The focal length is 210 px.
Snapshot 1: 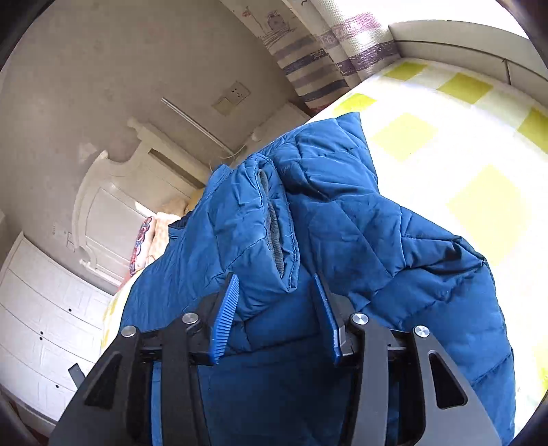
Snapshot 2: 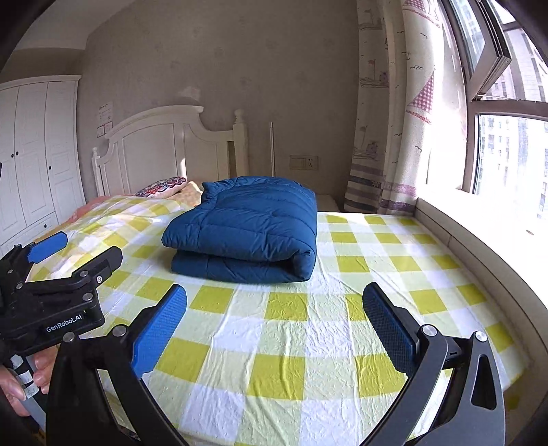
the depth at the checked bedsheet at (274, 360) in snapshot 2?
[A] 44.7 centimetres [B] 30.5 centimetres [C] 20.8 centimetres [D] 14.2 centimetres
C
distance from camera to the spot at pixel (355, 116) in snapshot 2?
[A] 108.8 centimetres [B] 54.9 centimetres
A
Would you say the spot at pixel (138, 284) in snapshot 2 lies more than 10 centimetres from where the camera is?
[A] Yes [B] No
A
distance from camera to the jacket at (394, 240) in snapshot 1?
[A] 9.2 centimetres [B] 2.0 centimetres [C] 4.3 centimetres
A
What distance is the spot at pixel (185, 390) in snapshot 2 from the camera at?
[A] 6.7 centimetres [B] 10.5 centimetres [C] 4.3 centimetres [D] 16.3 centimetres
D
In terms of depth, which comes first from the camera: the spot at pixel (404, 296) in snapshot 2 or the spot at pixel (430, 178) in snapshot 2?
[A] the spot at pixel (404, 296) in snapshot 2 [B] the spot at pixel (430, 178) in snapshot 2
A
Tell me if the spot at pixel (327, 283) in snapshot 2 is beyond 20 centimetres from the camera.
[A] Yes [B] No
A
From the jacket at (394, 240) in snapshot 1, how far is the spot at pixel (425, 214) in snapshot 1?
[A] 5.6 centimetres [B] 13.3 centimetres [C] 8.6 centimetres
A
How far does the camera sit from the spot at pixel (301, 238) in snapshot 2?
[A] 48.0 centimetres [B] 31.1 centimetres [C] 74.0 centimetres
B
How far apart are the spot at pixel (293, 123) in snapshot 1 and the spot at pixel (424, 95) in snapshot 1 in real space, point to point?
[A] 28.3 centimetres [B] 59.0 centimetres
B
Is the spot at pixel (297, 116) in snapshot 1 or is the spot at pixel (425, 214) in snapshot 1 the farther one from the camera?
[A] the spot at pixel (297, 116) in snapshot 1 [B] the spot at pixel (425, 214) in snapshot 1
A
